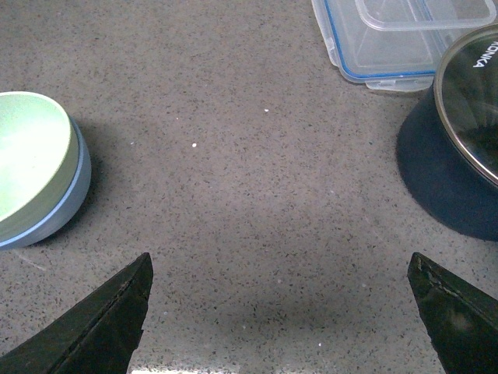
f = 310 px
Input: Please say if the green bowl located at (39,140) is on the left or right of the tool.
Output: Left.
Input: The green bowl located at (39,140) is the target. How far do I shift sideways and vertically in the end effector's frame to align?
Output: Left by 0.203 m, down by 0.032 m.
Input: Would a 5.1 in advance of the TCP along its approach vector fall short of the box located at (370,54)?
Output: Yes.
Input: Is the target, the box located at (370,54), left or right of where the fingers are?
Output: Right.
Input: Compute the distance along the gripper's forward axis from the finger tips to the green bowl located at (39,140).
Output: Approx. 0.193 m.
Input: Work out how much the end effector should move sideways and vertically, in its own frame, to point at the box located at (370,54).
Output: Right by 0.112 m, up by 0.034 m.
